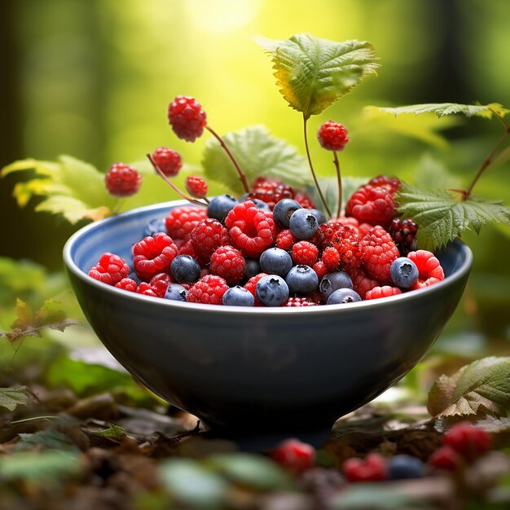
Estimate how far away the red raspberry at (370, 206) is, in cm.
74.1
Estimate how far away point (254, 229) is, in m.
0.71
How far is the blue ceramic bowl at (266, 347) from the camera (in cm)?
66.4
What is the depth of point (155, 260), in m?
0.72
